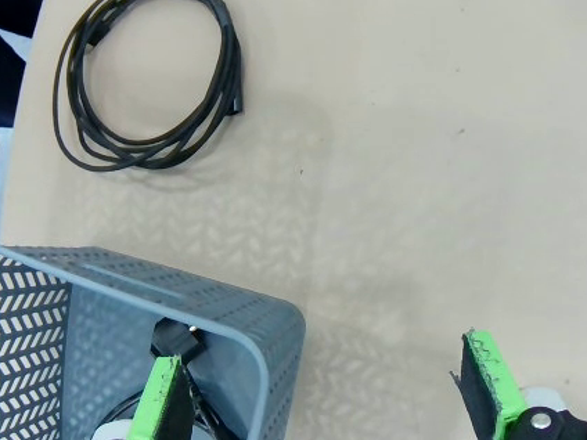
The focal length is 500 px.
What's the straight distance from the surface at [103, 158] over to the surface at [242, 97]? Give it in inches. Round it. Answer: 5 in
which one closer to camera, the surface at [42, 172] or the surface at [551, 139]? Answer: the surface at [551, 139]
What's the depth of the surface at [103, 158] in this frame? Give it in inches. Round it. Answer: 15 in
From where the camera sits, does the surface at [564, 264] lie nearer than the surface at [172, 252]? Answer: yes
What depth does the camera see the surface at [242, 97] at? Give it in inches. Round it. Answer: 14 in
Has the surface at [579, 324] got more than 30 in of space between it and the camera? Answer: no
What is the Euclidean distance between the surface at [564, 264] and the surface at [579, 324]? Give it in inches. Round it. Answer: 2 in
